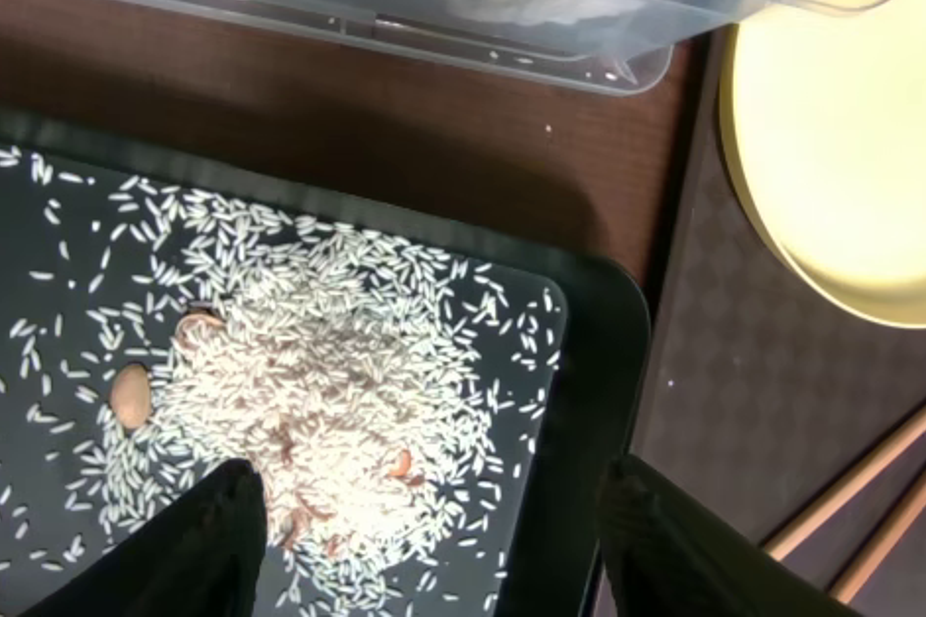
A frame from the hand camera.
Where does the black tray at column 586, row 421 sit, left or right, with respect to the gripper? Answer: right
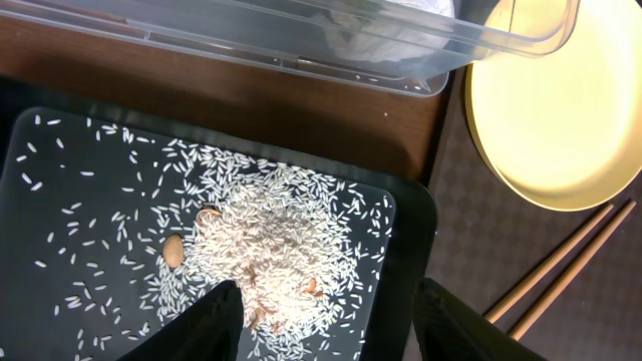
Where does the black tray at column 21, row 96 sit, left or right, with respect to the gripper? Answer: left
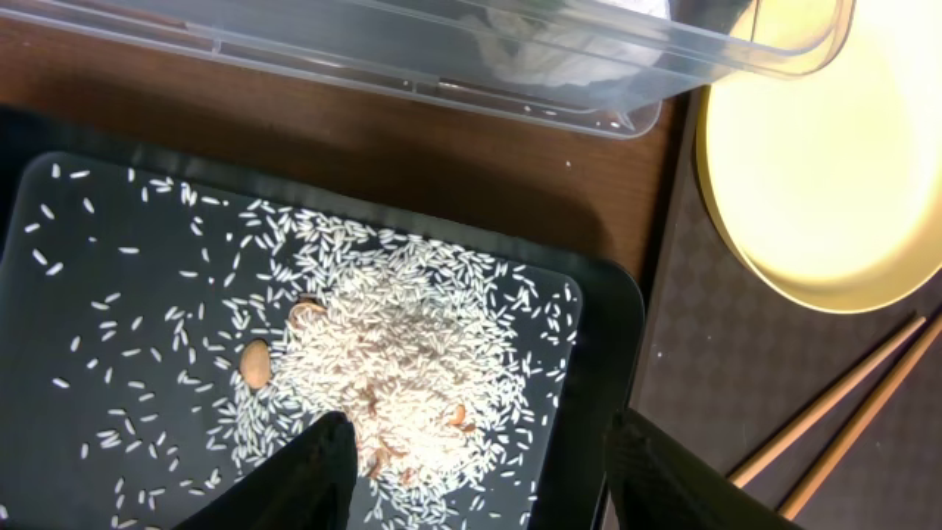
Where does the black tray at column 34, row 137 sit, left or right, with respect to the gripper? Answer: left
